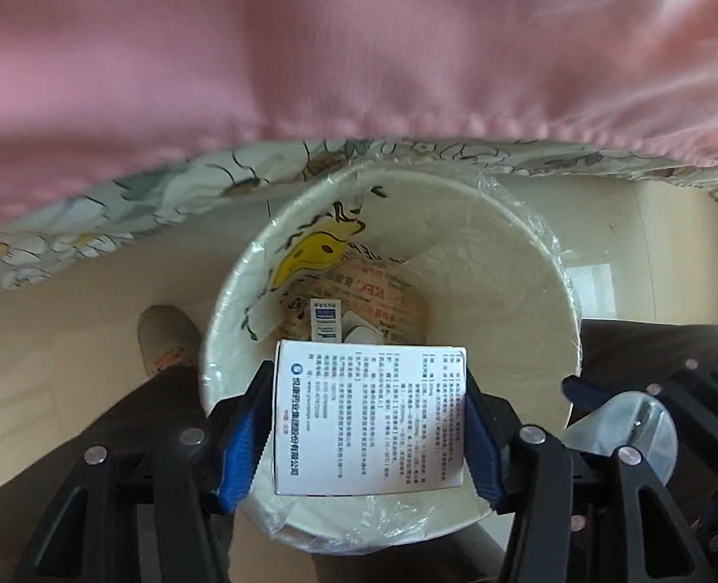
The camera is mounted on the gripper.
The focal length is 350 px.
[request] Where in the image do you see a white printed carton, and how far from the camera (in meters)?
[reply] [369, 418], 0.088 m
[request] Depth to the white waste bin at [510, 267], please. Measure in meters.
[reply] 0.241 m
